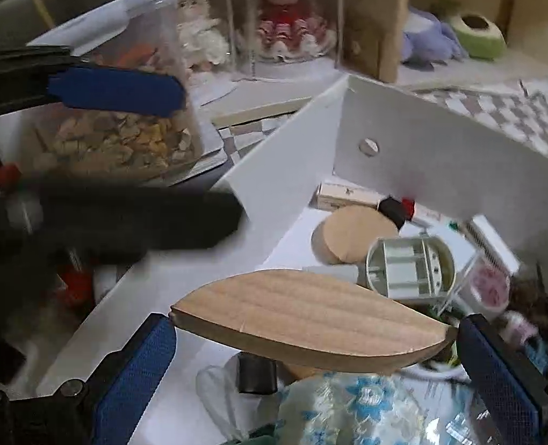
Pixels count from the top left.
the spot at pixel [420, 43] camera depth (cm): 47.6
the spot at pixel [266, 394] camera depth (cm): 19.5
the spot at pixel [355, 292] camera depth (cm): 11.0
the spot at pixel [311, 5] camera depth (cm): 44.1
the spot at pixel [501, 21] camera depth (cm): 71.1
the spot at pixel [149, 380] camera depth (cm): 9.0
